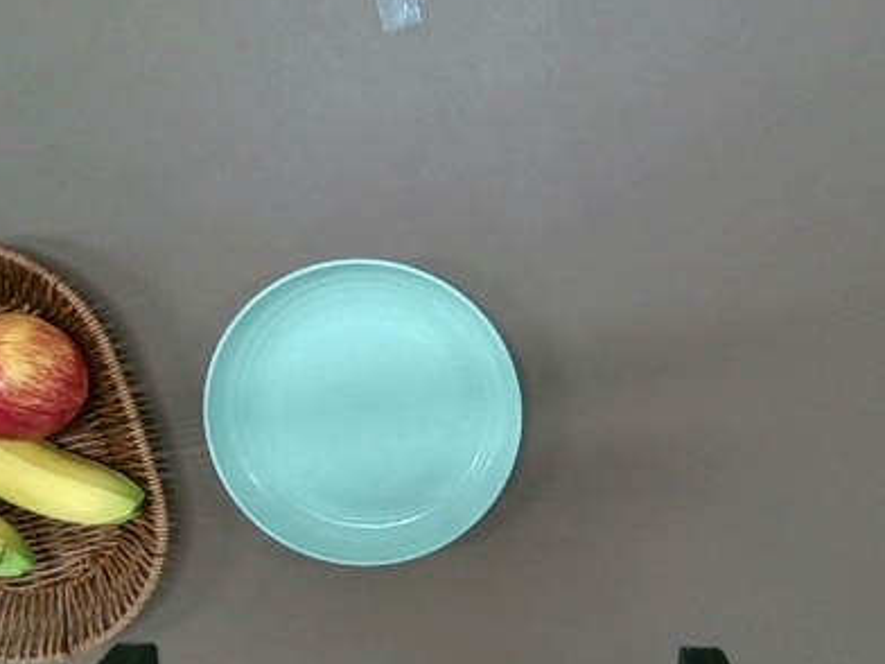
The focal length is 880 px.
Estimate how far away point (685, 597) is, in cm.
59.3
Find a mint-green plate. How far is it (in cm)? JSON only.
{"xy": [362, 394], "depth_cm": 56.1}
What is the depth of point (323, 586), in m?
0.59
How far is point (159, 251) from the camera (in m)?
0.55
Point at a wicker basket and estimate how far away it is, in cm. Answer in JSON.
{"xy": [91, 583], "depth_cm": 57.5}
